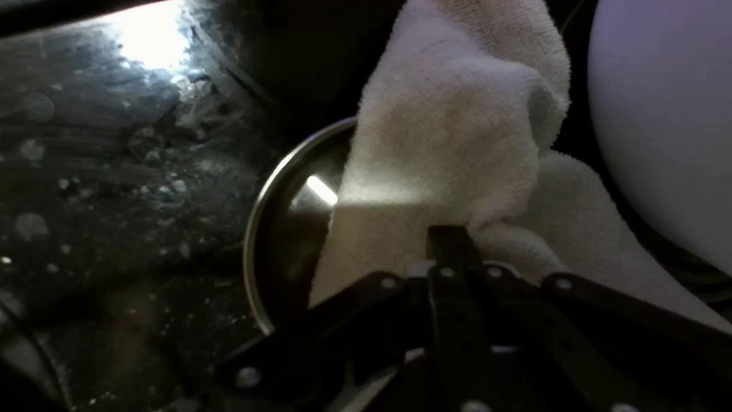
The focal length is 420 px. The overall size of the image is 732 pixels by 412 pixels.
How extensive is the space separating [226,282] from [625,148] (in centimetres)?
19.5

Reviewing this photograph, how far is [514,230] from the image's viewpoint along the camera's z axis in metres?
0.156

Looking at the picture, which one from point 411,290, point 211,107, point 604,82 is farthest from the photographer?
point 604,82

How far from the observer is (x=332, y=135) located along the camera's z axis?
0.180m

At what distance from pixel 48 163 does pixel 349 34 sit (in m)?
0.133

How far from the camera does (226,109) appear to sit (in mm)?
177

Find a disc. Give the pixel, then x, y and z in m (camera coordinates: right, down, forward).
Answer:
(286, 246), at (-0.037, 0.017, 0.187)

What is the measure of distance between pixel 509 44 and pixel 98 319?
206mm

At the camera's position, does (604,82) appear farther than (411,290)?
Yes

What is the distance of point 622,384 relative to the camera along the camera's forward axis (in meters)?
0.075

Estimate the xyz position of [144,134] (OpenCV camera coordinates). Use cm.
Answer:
(-9.1, -3.0, 17.1)

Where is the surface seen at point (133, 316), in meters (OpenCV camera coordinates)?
(-0.101, 0.047, 0.179)

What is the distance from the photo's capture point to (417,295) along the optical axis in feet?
0.408

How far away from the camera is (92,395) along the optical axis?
17.9cm

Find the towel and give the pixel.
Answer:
(434,143)

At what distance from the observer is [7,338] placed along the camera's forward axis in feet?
0.543

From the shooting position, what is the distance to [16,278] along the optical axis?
167 millimetres

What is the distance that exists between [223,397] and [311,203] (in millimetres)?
114

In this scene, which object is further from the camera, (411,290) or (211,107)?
(211,107)
